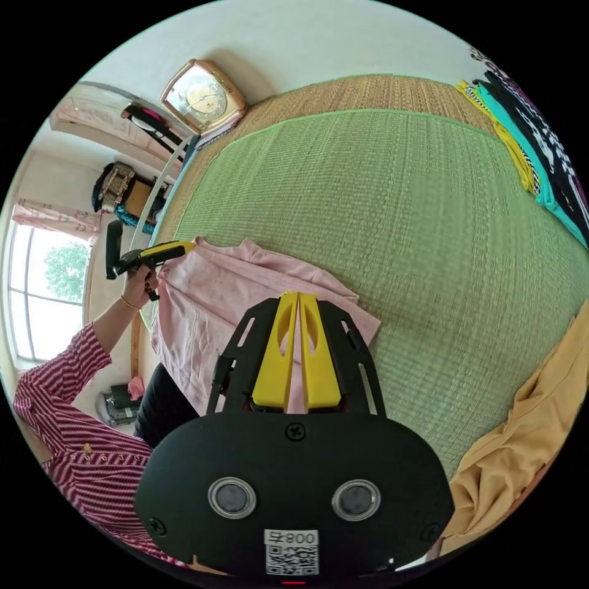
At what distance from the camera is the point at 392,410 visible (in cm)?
16.1

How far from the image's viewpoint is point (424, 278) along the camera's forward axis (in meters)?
0.168

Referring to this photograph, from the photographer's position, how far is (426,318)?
16.2 centimetres

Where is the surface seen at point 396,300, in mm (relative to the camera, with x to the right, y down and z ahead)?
(116, 2, 182)

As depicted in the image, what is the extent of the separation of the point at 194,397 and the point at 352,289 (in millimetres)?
398

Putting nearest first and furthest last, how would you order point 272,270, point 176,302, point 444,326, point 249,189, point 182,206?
point 444,326, point 272,270, point 249,189, point 176,302, point 182,206

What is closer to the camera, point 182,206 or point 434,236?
point 434,236

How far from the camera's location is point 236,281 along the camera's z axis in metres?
0.302

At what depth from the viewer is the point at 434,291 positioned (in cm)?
16.1

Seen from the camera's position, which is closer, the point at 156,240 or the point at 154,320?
the point at 154,320

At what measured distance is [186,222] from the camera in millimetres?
472

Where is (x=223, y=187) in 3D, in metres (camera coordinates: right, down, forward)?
(-0.203, -0.309, 0.393)

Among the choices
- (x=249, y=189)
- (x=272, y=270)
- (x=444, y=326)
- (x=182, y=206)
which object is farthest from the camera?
(x=182, y=206)

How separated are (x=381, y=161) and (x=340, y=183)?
79 millimetres

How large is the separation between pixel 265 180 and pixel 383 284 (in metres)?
0.314

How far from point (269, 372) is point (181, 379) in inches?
16.69

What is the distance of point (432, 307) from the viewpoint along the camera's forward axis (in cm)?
16.0

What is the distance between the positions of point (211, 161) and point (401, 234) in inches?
27.27

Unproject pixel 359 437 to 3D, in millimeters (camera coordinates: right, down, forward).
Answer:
(20, 44, 42)

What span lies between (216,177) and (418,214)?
0.552m

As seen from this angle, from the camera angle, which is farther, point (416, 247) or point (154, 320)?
point (154, 320)

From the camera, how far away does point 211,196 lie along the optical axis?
0.417 meters

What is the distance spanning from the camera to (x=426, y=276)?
6.56 inches
